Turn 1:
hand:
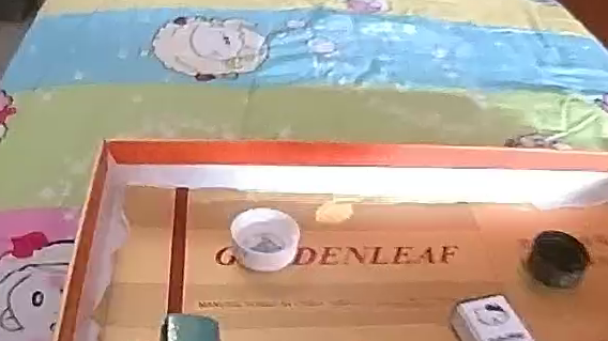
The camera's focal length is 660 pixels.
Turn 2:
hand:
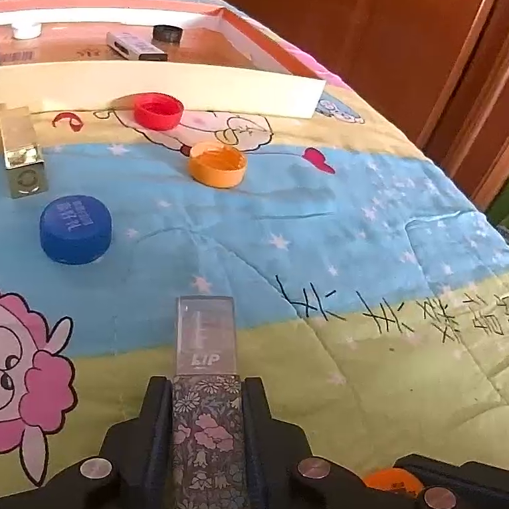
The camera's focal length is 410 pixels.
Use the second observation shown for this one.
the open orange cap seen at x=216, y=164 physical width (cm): 3.0
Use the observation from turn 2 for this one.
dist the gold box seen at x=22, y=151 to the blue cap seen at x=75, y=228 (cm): 5.8
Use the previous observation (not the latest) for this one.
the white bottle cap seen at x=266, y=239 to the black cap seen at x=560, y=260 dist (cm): 14.1
